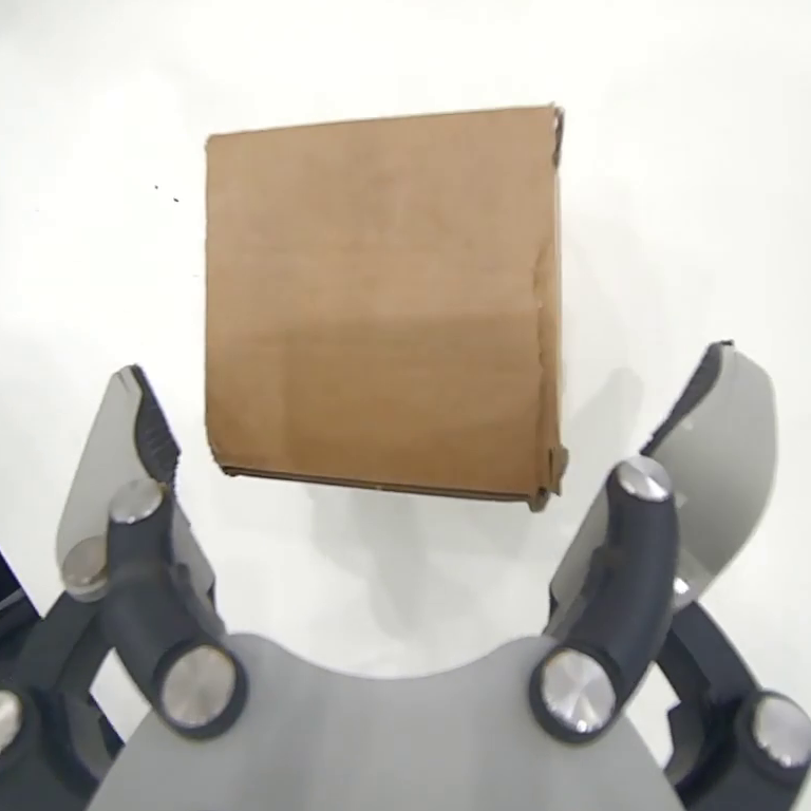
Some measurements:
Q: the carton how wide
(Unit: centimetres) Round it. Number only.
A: 8
